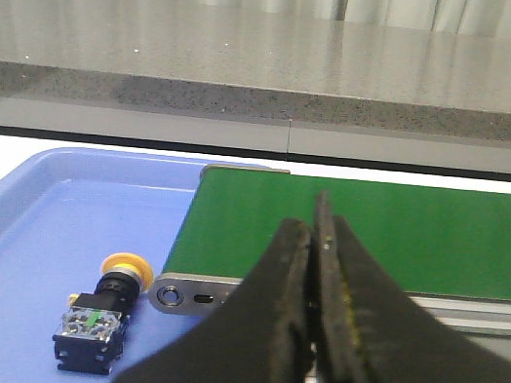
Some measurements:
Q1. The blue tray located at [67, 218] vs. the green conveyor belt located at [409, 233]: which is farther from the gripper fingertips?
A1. The blue tray

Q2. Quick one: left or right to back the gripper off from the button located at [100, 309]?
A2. Right

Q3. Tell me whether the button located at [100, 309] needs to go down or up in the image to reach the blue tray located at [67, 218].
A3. Up

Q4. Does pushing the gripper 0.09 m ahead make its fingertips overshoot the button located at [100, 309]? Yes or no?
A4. No

